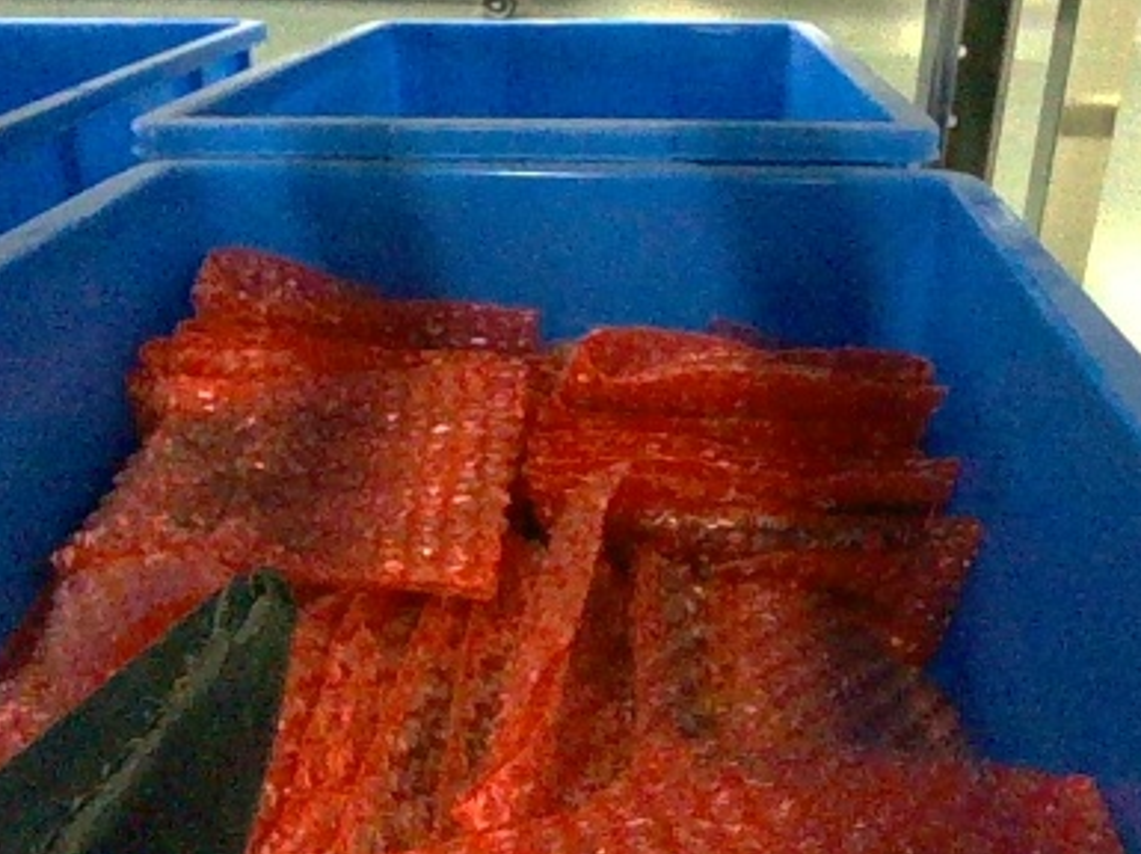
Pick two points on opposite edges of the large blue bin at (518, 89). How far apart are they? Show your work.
True span ≈ 34.7 cm
Opposite edges: (215, 86), (896, 94)
Apparent span = √((896 - 215)² + (94 - 86)²) = 681 px
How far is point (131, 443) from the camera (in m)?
0.438
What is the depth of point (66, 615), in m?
0.333
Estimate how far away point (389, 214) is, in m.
0.498
